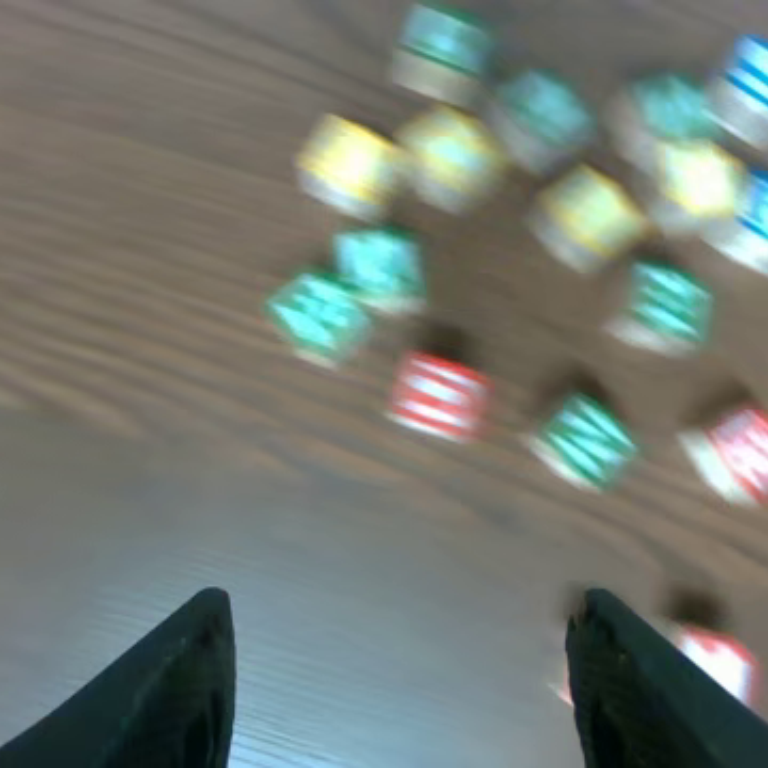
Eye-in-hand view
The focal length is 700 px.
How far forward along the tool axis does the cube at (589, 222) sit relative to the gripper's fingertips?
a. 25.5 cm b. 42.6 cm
a.
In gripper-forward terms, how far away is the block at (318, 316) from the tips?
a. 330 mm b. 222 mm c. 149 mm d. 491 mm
b.
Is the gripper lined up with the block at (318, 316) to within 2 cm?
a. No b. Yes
a.
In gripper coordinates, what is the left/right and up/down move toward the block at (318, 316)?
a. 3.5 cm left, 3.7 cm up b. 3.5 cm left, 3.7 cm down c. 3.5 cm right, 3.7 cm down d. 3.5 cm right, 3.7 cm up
b.
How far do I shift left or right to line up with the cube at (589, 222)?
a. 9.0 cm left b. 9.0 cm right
b.
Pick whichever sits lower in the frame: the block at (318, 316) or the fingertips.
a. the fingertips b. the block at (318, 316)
a.
